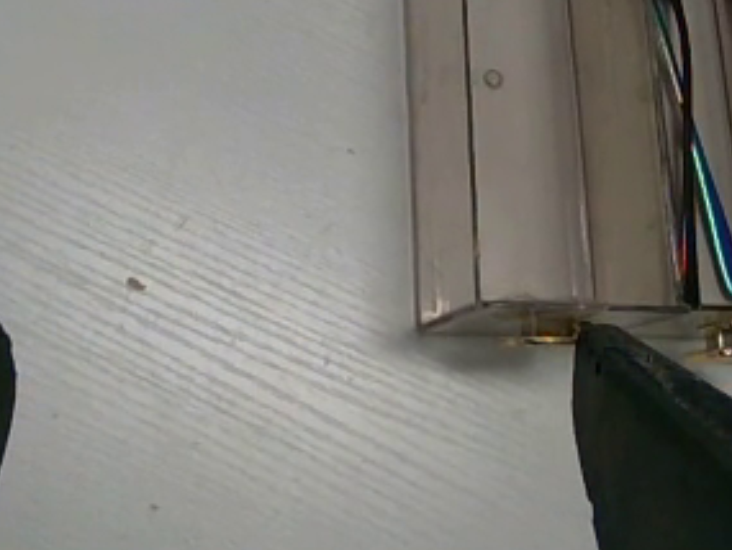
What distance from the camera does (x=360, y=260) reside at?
15.59 inches

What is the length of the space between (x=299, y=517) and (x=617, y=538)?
0.25m

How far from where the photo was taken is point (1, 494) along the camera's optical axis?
0.34m

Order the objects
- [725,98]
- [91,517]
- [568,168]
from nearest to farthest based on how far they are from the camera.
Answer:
1. [91,517]
2. [568,168]
3. [725,98]

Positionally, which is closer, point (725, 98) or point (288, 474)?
point (288, 474)

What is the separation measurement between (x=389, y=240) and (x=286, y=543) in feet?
0.40

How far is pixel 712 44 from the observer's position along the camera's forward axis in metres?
0.47

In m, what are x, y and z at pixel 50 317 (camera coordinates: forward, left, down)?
(0.355, 0.112, 0.015)

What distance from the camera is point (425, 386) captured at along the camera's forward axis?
0.39 m

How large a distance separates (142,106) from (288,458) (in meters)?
0.14

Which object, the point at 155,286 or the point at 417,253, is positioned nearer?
the point at 155,286

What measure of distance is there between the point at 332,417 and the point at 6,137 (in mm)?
159

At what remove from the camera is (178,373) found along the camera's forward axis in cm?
36.5

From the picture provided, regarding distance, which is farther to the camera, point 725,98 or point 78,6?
point 725,98

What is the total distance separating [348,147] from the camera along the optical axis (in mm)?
404

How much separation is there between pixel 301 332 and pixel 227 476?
6.0 cm

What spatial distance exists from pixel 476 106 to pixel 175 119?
0.13 m

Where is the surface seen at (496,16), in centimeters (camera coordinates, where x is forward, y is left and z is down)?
(43.8, -5.7, -11.3)

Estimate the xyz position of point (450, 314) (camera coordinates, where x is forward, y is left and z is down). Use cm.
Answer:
(36.9, -3.0, 1.4)

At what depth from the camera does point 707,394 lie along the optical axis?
11.6 centimetres

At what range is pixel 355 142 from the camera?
1.331ft

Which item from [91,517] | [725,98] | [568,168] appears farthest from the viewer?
[725,98]

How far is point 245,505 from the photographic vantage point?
0.36 meters
